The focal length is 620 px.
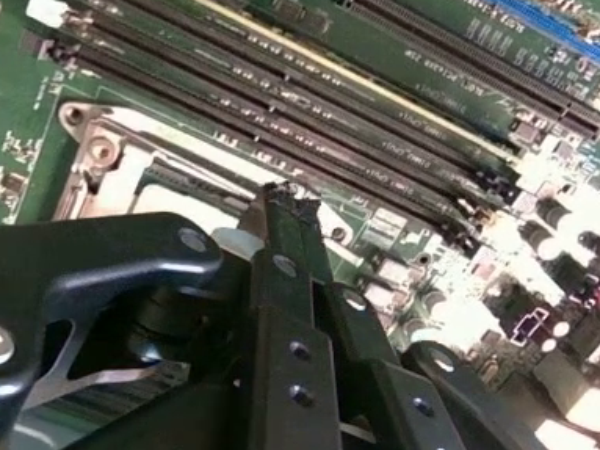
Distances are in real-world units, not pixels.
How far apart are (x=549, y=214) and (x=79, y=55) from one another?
16.0 cm

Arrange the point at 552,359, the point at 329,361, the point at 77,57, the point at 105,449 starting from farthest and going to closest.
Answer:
the point at 552,359 > the point at 77,57 > the point at 329,361 > the point at 105,449

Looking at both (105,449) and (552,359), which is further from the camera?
(552,359)

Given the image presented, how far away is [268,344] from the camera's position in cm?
9.0

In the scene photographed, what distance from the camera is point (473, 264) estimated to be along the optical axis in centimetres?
22.3

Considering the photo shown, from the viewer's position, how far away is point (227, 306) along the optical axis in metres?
0.11

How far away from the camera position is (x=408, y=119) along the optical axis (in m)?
0.20

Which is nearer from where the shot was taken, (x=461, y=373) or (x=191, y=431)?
(x=191, y=431)

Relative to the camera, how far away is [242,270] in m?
0.12

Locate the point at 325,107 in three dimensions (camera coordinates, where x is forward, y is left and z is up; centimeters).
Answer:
(19.3, -0.7, 3.5)

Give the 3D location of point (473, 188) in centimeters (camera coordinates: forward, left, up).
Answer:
(21.0, -5.6, 1.1)

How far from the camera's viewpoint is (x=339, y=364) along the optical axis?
10.8cm

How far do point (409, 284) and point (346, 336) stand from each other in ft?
0.38

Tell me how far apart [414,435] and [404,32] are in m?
0.13

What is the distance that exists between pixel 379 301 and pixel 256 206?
7.8cm

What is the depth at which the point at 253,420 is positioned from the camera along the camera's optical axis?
0.07 meters

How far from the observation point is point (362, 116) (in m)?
0.20

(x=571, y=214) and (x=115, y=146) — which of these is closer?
(x=115, y=146)

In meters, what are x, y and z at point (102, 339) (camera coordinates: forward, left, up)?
(0.104, 0.034, -0.020)

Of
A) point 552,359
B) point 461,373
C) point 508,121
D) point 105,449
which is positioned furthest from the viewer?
point 552,359

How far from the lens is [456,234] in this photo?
0.20 metres

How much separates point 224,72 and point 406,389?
120 mm

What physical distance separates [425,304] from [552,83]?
83 mm
